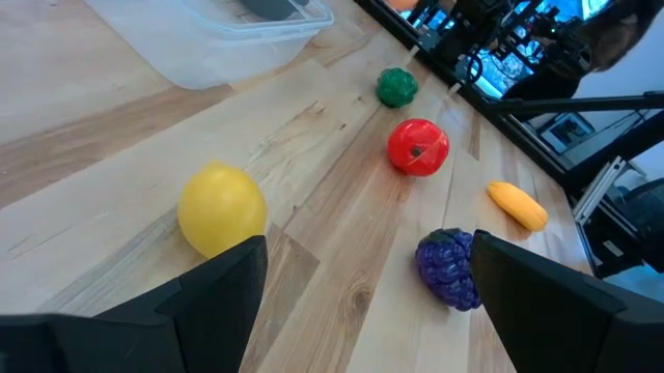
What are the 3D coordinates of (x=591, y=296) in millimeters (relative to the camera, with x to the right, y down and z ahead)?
(48, 20, 63)

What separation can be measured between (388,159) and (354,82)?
126mm

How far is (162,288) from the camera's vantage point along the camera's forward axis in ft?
0.230

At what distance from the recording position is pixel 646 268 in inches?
27.66

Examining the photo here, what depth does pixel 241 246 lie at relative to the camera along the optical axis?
0.097 m

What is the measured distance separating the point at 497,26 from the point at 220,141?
557mm

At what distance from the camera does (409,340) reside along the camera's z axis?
0.223 meters

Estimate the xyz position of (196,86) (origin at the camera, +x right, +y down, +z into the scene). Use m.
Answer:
(-0.102, -0.077, 0.247)

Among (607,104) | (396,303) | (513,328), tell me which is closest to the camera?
(513,328)

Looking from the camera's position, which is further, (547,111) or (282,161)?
(547,111)

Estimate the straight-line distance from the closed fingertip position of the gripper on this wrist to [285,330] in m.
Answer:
0.098

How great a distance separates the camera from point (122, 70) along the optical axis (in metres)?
0.222

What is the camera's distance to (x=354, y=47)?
494 mm

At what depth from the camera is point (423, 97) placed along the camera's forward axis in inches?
20.98

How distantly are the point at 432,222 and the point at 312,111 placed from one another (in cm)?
15.8

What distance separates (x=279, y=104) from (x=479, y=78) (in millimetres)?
550

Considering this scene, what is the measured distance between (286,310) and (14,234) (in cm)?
12.7

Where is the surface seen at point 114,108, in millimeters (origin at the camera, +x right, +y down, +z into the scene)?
(-134, -50, 202)

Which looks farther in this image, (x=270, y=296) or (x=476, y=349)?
(x=476, y=349)

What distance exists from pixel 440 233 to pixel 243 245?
0.197 m

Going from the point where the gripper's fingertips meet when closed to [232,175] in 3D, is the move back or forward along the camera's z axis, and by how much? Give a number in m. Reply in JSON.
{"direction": "forward", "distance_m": 0.061}

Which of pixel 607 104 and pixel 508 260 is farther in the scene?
pixel 607 104

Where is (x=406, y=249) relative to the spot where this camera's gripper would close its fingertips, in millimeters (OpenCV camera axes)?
(49, 30, 169)

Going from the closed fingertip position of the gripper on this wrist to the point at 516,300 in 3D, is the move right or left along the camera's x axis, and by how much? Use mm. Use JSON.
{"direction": "right", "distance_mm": 34}

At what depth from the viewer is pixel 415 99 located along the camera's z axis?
50.5 centimetres

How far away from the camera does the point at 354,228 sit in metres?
0.259

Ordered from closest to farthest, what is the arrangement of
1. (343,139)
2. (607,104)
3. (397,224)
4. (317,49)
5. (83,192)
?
(83,192)
(397,224)
(343,139)
(317,49)
(607,104)
